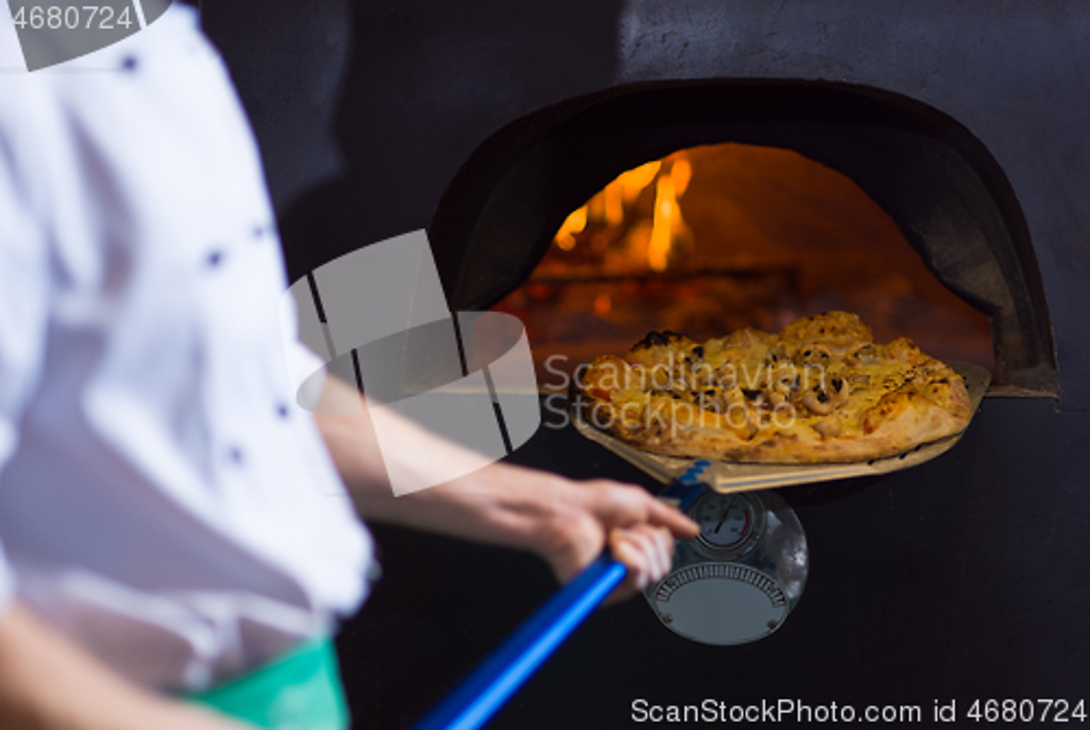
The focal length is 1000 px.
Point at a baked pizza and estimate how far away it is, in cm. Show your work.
Pixel: (774, 395)
Edges: (574, 395), (966, 395)
Size in the image = 966 - 574 = 392 px
True size ≈ 31.4 cm
Depth = focal length * true size / size in the image = 1000 * 31.4 / 392 = 80.1 cm
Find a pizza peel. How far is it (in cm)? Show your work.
Pixel: (785, 471)
Edges: (580, 432), (973, 415)
Size in the image = sqrt((973 - 580)^2 + (432 - 415)^2) = 393 px
True size ≈ 27.7 cm
Depth = focal length * true size / size in the image = 1000 * 27.7 / 393 = 70.5 cm
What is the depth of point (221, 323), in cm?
45.8
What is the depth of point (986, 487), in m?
0.809
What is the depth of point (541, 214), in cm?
92.0
